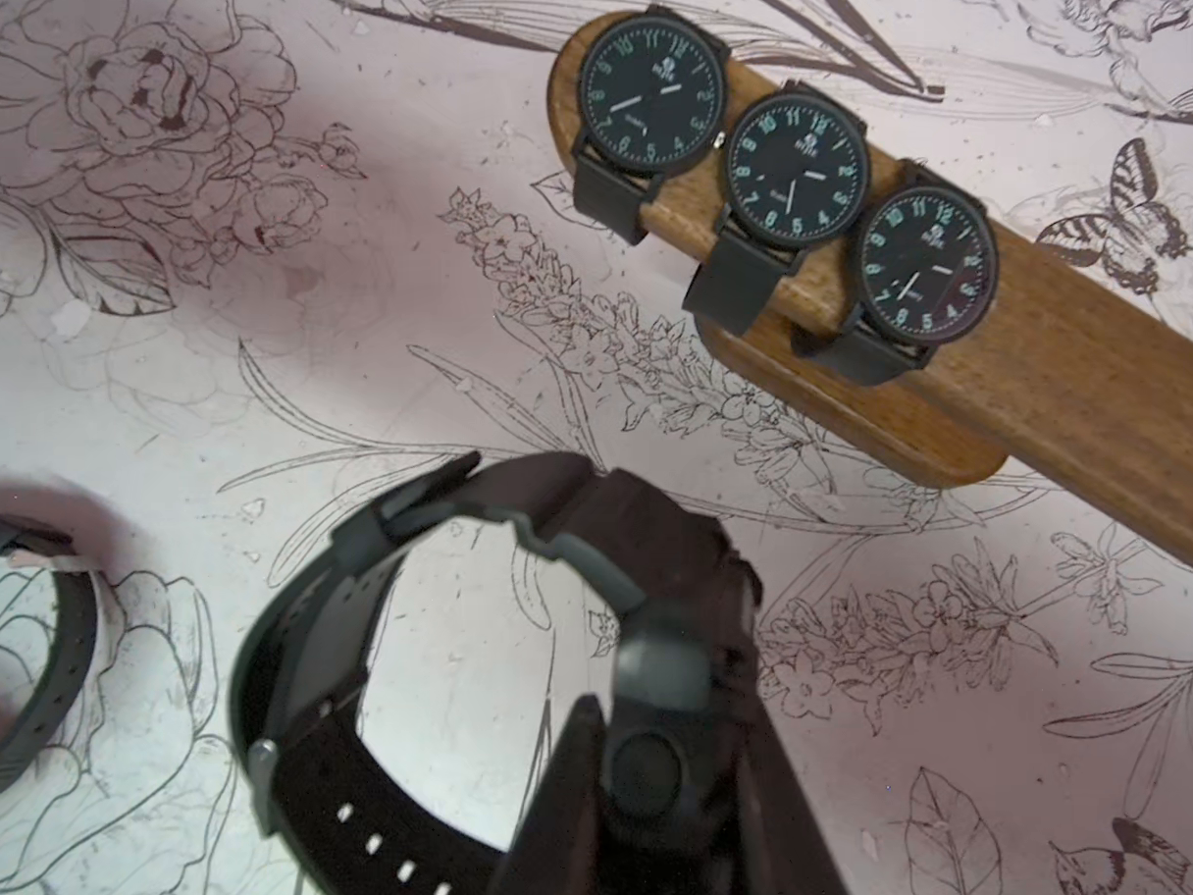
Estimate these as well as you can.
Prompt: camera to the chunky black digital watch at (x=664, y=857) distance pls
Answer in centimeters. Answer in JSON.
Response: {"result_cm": 7.3}

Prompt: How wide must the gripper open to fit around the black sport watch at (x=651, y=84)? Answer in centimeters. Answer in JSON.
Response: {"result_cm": 3.8}

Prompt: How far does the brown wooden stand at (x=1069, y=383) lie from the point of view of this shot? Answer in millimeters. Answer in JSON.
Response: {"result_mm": 180}

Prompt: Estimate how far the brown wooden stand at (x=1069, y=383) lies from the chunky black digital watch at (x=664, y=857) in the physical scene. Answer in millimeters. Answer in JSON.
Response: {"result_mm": 160}

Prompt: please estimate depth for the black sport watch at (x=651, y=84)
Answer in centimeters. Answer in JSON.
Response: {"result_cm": 17.7}

